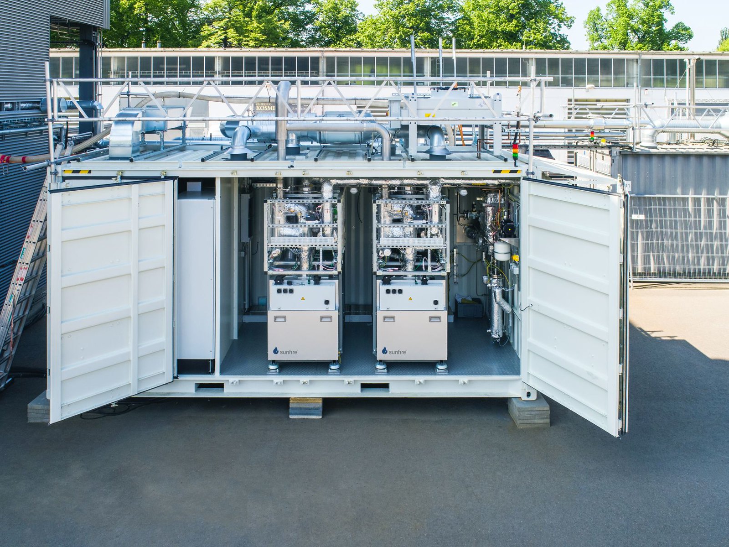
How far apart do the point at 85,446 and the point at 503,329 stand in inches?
213

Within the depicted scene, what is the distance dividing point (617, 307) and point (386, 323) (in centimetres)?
283

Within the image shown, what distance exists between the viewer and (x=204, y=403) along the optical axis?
9101mm

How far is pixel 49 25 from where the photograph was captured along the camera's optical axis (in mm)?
13498

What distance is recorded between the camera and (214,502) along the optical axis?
6.60 m

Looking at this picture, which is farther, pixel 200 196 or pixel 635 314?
pixel 635 314

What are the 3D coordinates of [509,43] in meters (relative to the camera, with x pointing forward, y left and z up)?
(52.00, -10.39, 16.52)

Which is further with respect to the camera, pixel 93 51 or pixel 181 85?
pixel 181 85

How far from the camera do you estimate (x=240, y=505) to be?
6558 mm

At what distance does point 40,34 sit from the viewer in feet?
43.5

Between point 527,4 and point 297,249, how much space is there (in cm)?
4956

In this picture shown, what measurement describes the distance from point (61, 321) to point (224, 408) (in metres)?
2.46

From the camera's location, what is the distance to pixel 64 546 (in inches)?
231

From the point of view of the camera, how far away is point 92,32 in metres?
15.3

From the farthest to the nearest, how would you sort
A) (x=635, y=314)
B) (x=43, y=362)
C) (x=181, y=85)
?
(x=181, y=85)
(x=635, y=314)
(x=43, y=362)

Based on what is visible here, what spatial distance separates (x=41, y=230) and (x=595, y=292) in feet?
22.3

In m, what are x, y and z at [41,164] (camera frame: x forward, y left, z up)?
(8.49, 3.80, 1.28)

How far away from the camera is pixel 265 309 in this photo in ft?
36.6

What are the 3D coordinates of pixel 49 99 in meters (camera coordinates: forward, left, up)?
(8.34, 3.64, 2.01)

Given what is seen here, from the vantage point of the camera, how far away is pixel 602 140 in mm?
19471

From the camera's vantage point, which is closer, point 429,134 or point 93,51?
point 429,134

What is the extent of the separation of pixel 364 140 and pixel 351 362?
410 centimetres

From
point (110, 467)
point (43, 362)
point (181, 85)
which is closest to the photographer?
point (110, 467)
